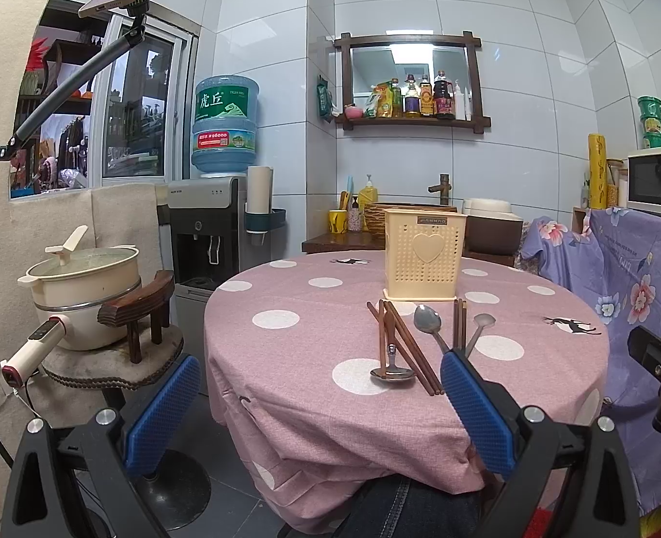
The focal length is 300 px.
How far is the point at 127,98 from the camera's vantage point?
824 millimetres

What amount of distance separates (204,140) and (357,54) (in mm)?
975

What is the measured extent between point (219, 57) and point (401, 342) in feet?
4.863

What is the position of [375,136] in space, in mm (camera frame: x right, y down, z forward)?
(230, -662, 1378)

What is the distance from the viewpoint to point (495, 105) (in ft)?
3.746

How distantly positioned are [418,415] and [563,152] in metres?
1.572

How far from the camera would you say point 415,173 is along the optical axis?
1.364 meters

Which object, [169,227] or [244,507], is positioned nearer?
[244,507]

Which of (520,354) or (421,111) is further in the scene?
(421,111)

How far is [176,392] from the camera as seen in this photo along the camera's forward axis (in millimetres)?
88

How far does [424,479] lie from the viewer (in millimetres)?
206

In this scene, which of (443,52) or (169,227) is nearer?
(169,227)

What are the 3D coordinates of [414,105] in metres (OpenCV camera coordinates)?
(0.399, -0.762, 1.198)

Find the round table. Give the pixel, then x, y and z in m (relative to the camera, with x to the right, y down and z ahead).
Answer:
(301, 344), at (-0.035, 0.094, 0.360)

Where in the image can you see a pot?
[83,290]

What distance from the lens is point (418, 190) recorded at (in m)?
1.380

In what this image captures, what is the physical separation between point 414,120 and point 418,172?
0.849ft

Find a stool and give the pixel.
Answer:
(137, 320)

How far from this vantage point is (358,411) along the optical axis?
0.780 feet

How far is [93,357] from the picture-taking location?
0.427 metres

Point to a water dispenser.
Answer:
[212,232]

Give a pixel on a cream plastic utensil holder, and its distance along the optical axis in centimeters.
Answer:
(424, 254), 48.6 centimeters
